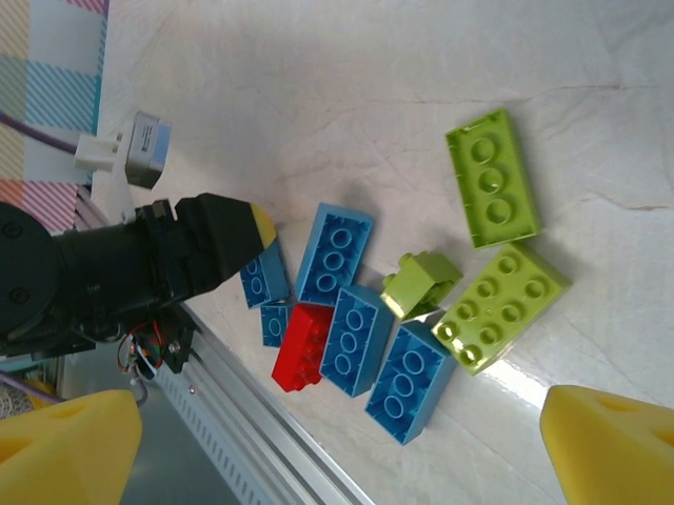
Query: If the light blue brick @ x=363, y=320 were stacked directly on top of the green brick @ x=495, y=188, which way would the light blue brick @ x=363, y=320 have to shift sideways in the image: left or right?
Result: right
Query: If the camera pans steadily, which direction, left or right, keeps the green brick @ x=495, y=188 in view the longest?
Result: right
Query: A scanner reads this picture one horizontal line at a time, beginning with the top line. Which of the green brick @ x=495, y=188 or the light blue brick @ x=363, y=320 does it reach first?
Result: the green brick
